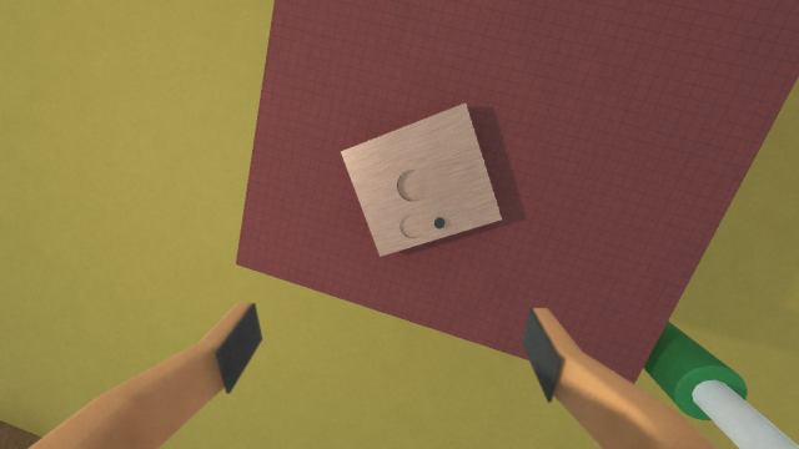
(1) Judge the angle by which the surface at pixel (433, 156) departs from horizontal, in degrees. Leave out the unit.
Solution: 0
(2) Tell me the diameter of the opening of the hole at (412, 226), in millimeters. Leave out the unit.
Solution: 35
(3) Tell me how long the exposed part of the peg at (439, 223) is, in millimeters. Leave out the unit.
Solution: 9
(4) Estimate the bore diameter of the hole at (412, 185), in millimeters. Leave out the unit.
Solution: 44
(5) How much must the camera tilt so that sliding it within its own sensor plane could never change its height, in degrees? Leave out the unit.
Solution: 15
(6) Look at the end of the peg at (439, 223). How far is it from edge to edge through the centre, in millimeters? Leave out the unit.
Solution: 14
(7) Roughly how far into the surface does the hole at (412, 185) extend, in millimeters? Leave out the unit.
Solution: 10
